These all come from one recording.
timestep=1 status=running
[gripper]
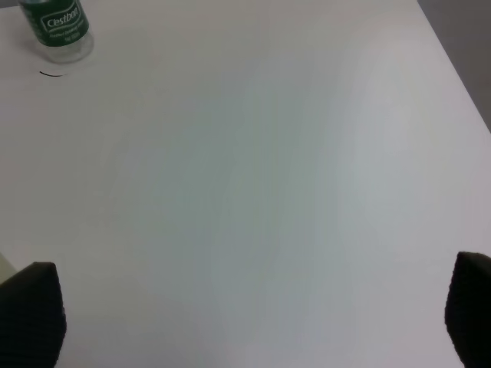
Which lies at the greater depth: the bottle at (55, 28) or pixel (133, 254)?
bottle at (55, 28)
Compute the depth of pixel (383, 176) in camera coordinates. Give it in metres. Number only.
0.415
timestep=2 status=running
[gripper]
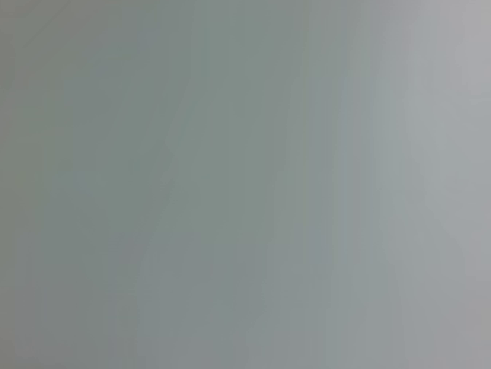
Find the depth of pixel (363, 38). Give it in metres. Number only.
0.449
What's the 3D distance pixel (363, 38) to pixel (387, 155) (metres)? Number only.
0.073
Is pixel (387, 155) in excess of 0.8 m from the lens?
no
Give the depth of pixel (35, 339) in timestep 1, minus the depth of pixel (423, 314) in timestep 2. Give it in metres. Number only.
-0.259
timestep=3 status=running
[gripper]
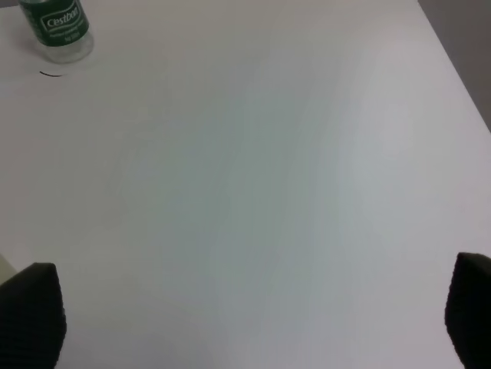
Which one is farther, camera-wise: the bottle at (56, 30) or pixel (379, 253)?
bottle at (56, 30)
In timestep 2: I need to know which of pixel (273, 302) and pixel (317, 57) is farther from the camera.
pixel (317, 57)
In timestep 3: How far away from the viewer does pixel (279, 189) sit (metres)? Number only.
0.401
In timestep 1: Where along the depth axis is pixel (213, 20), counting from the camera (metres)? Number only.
0.541
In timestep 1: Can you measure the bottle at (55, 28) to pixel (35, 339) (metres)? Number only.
0.419
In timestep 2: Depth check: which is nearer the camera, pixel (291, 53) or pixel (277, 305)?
pixel (277, 305)
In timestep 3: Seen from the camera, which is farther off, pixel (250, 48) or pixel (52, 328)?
pixel (250, 48)
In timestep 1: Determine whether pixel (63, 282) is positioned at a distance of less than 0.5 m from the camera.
yes
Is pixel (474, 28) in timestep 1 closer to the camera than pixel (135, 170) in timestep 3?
no
